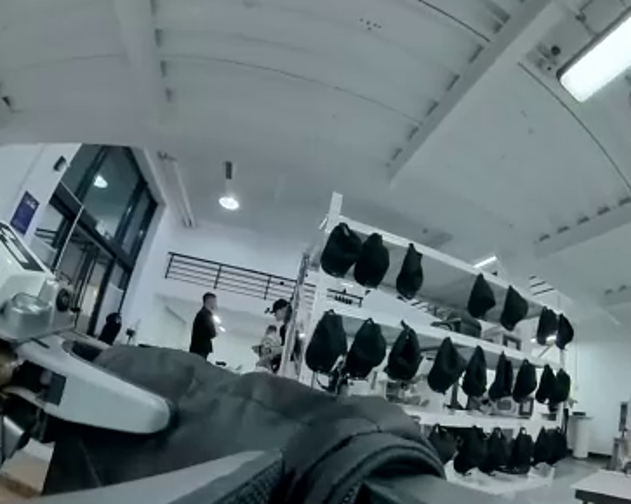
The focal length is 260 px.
Q: Say whether point 456,379 is located less than 2m from the camera that shot this.
A: yes
Q: Give the depth of point 292,131 relative to the camera. (in meters)
A: 2.13m
Q: Are the camera and point 532,204 less than 5m apart?
A: yes
Q: Does point 263,277 sit beyond the 10m mark from the camera?
A: no
Q: Estimate the distance from the camera to point 91,223. (in meters)
A: 3.89m
Q: How far is point 433,265 from me, looking through this camera, in meters?
A: 1.44m
Q: Tell me how far into the scene point 355,200 sits, measured from the camera. (in meters)
A: 2.74m
Q: Tell me the distance between point 355,200 and point 292,131. (in meters)
A: 0.96m
